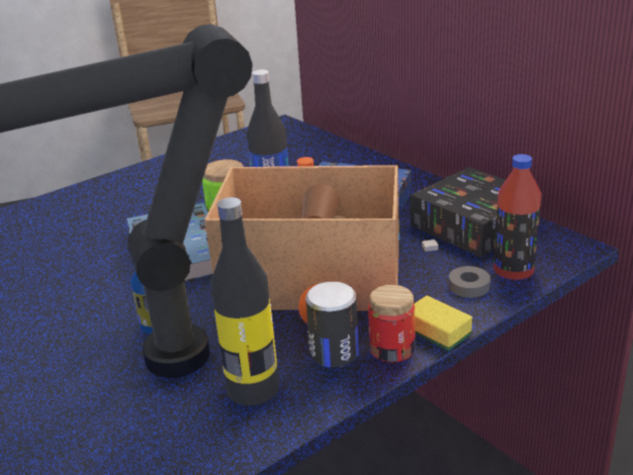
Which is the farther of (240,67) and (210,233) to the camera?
(210,233)

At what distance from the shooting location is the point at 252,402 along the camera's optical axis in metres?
1.085

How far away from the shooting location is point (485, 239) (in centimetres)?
138.0

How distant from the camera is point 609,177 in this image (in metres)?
1.434

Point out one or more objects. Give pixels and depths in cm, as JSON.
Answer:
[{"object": "can", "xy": [332, 325], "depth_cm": 110.5}]

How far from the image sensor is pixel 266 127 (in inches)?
57.50

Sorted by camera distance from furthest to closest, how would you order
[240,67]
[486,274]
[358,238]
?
1. [486,274]
2. [358,238]
3. [240,67]

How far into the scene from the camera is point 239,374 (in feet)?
3.484

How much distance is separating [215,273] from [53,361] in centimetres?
36.6

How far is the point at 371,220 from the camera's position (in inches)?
46.72

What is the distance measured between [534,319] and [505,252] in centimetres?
46.8

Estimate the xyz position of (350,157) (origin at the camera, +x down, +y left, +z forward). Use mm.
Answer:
(-187, -80, 1816)

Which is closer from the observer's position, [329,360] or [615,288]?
[329,360]

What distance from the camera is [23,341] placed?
1.254m

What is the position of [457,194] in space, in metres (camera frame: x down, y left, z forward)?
(-0.082, -0.268, 1.467)

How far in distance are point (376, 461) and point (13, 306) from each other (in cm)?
103.0

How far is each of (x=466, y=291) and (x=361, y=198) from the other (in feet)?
0.837

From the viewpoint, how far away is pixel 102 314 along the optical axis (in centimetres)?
131.0
